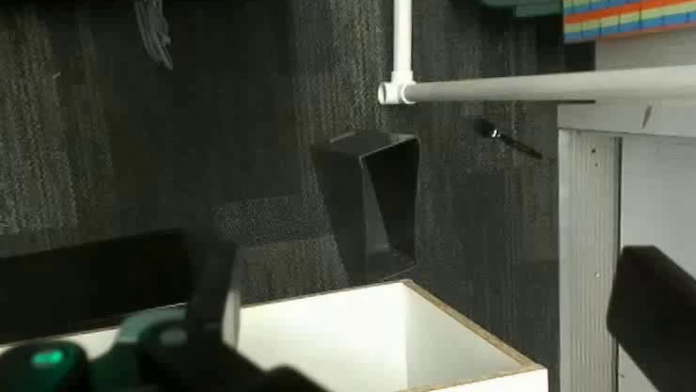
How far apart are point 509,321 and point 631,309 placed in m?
1.389

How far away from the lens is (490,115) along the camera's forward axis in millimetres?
1412

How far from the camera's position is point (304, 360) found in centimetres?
84.1

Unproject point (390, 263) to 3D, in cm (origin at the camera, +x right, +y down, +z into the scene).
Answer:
(7.6, 12.2, 124.1)

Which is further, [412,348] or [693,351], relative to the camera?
[412,348]

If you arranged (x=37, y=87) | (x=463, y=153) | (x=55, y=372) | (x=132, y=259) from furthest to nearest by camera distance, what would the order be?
(x=463, y=153)
(x=37, y=87)
(x=132, y=259)
(x=55, y=372)

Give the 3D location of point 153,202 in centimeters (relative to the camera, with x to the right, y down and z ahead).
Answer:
(-35.5, 1.2, 123.9)

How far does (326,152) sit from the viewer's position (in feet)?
3.918

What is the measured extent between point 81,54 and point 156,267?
0.431 meters

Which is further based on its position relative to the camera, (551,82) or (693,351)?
(551,82)

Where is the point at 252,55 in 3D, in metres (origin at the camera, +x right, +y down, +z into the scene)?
(-0.174, -0.252, 1.256)

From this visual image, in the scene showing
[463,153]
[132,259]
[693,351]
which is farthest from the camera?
[463,153]

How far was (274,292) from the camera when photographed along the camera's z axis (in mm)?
1329

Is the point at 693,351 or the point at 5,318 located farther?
the point at 5,318

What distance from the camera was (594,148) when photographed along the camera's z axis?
4.767ft

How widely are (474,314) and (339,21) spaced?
0.660 meters

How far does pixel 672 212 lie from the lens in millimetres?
1305

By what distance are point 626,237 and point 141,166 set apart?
967 millimetres

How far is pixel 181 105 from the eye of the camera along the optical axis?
123.1 centimetres

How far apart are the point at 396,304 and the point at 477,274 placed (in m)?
0.623

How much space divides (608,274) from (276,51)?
85.2 centimetres

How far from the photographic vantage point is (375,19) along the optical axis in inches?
51.71

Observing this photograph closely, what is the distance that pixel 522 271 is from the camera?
1.485m
